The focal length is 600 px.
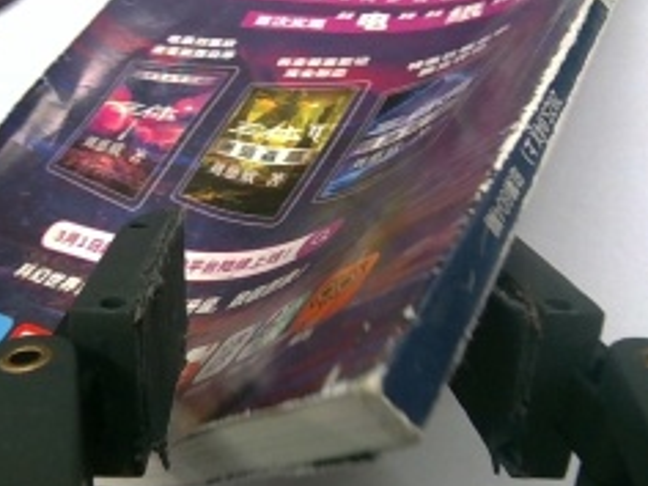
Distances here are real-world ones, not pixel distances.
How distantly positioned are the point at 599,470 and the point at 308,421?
36mm

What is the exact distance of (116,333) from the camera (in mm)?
74

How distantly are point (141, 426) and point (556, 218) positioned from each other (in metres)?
0.122

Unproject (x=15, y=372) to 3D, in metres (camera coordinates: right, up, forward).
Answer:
(-0.037, -0.015, 0.068)

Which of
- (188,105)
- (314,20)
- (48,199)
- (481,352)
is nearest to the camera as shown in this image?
(481,352)

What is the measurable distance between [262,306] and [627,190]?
0.344 feet

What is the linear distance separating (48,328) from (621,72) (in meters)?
0.184

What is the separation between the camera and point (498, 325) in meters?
0.087

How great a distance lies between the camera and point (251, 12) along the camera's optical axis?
219mm

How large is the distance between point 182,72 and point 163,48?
0.058 ft

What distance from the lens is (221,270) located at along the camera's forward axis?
14.8 centimetres

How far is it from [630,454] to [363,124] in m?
0.124

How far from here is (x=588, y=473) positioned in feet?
0.259

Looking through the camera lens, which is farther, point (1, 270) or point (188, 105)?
point (188, 105)

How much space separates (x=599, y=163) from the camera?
0.564 feet

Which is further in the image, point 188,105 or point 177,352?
point 188,105

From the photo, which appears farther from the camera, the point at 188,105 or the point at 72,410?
the point at 188,105

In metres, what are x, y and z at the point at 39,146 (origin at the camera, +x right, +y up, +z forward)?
(-0.091, 0.031, 0.181)

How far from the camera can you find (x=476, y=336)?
92 millimetres

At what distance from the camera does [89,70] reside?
20.4cm

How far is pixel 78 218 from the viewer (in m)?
0.162

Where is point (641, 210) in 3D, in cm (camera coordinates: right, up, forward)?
(8.0, 0.9, 16.2)

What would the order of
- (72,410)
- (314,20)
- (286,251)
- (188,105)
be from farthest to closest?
(314,20) → (188,105) → (286,251) → (72,410)
